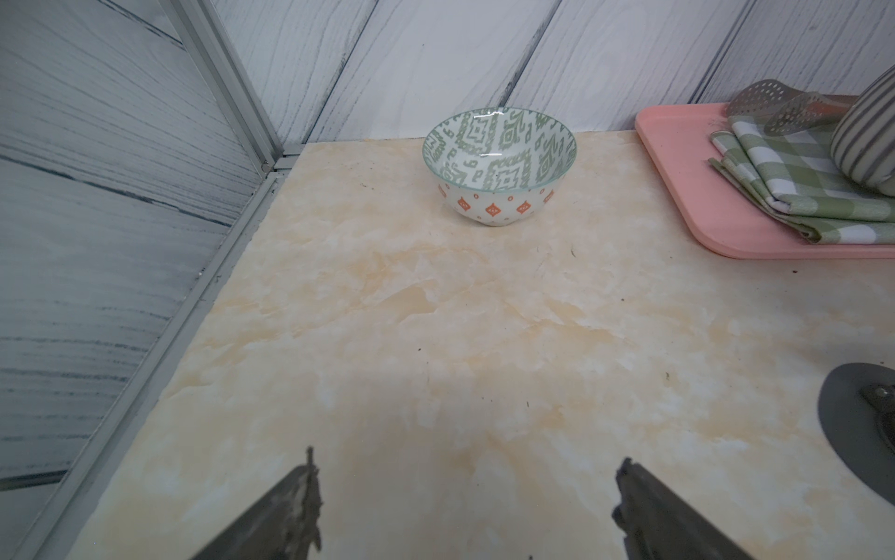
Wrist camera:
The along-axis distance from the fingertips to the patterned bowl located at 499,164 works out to 0.290 metres.
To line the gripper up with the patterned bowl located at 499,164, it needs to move 0.043 metres right.
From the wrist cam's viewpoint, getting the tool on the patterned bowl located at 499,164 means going up.
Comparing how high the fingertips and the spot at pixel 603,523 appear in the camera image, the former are higher.
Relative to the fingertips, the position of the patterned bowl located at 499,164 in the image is higher.
